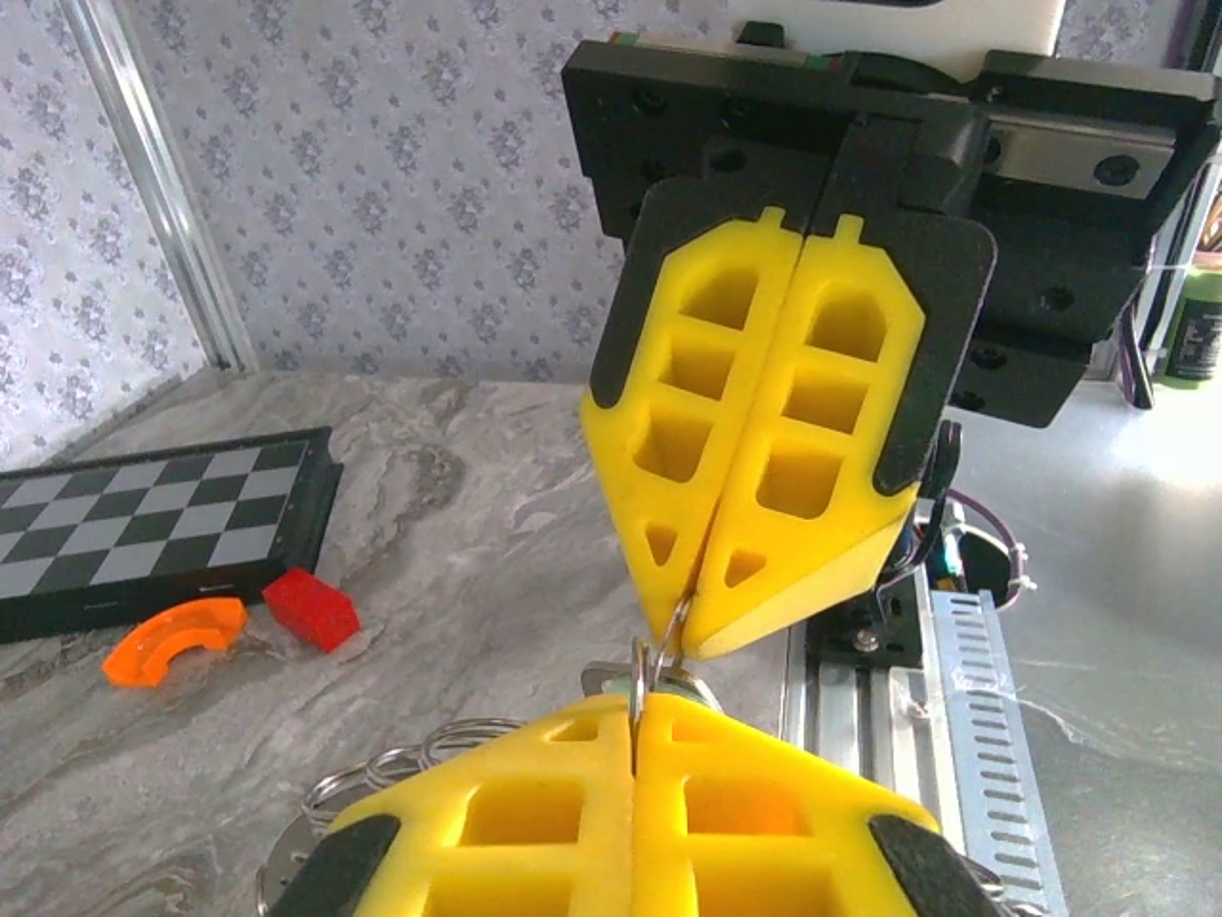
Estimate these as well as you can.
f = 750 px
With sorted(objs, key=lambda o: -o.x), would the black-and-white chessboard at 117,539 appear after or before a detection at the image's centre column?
After.
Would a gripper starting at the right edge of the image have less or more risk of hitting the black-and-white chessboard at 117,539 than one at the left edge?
Less.
